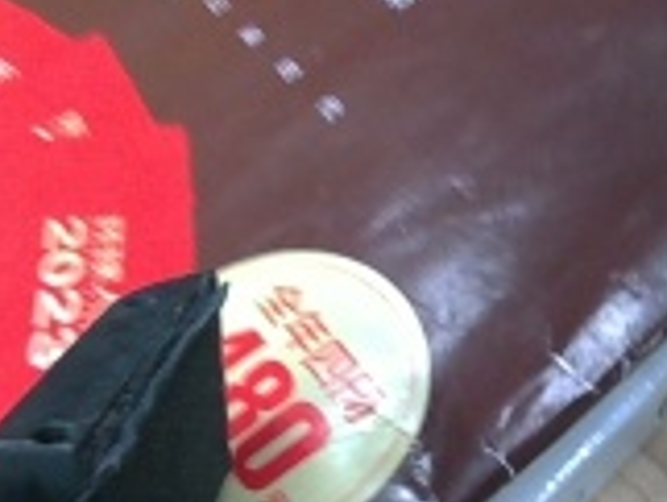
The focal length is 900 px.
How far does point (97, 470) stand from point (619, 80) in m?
0.094

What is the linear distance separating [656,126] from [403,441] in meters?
0.057

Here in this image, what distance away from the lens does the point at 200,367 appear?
84 mm

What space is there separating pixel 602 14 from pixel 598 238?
4.3 cm

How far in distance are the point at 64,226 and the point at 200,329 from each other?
66 mm

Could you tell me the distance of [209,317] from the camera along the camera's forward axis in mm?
87

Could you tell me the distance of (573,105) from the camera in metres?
0.127

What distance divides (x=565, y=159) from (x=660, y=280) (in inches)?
0.92

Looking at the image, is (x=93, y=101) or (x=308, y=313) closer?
(x=308, y=313)

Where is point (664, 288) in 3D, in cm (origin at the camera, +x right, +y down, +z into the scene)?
(4.1, 0.5, 10.7)

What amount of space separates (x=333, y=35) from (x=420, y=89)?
0.021 m

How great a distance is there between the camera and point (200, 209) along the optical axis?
0.137 metres

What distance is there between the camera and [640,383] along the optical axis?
0.109m

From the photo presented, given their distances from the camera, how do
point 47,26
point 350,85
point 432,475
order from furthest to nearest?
1. point 47,26
2. point 350,85
3. point 432,475

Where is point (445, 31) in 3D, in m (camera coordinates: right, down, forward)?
(0.018, -0.035, 0.144)

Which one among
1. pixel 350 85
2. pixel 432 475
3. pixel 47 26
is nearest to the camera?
pixel 432 475

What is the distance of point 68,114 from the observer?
0.517 feet

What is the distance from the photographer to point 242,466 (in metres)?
0.094

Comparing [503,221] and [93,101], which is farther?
[93,101]

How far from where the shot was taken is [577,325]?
10.7cm

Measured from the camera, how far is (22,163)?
0.505 ft

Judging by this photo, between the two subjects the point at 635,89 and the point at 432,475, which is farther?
the point at 635,89

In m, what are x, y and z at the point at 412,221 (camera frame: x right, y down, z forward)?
(0.011, -0.004, 0.123)
